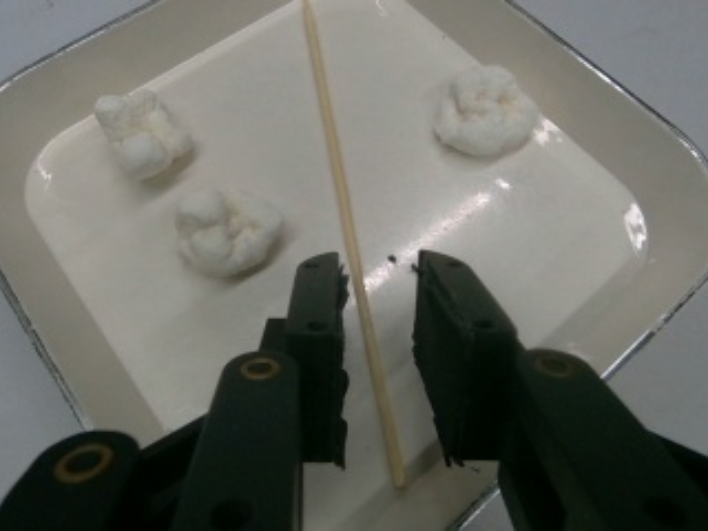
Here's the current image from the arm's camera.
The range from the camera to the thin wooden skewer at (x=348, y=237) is 126 mm.
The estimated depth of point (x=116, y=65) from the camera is 133 mm.
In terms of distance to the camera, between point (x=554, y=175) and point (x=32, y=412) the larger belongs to point (x=554, y=175).
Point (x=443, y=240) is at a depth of 128 mm.
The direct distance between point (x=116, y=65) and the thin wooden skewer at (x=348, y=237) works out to 84 mm.
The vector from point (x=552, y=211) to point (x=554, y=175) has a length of 11 mm.
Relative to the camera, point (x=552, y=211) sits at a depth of 133 mm.
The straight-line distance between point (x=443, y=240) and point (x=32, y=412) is 109 mm.
